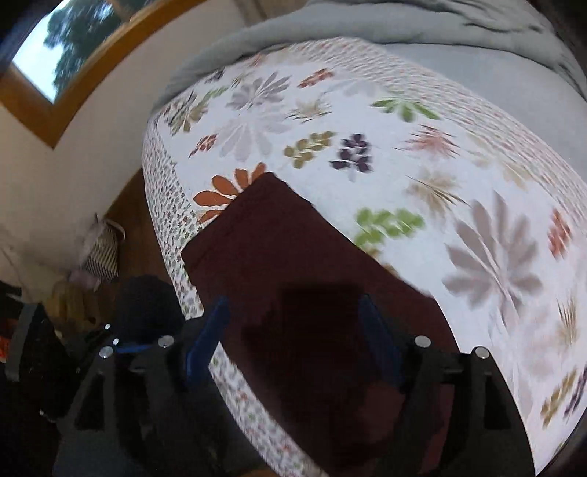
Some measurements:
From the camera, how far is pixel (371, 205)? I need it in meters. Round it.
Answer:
0.30 meters
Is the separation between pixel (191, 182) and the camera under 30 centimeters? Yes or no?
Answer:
no
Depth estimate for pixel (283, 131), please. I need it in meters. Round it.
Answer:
0.39 meters
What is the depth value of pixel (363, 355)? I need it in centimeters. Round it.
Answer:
21 centimeters
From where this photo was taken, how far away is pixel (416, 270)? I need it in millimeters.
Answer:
241 millimeters
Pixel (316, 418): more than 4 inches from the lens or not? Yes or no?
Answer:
yes
